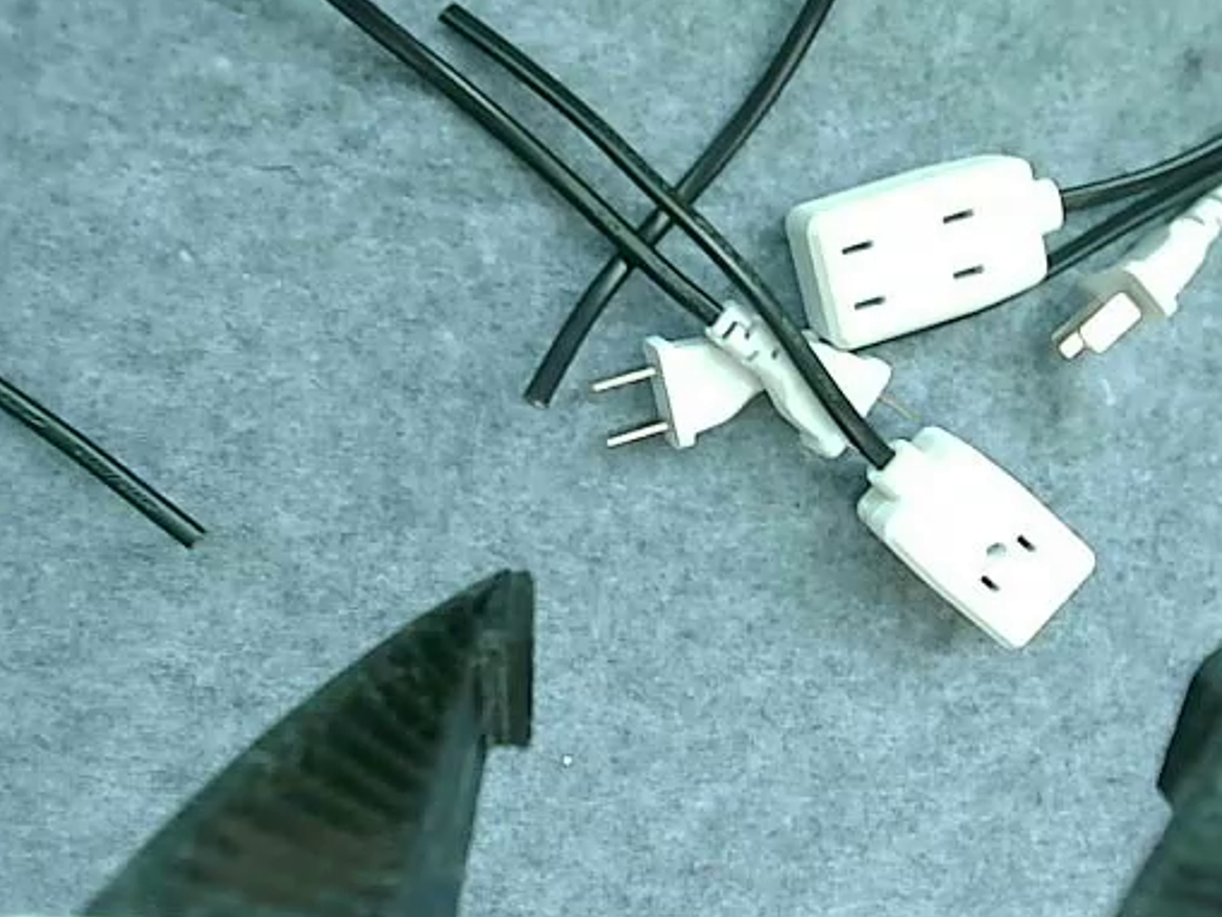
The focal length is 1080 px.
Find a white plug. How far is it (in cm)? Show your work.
Pixel: (1141, 289)
Endpoints: (1057, 347), (1220, 233)
Apparent size = sqrt((1220 - 1057)**2 + (347 - 233)**2) = 199 px
Physical size ~ 4.2 cm
Depth = focal length * physical size / apparent size = 1080 * 4.2 / 199 = 22.8 cm
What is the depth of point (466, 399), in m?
0.239
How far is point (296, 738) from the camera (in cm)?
9.6
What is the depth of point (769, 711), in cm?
26.4
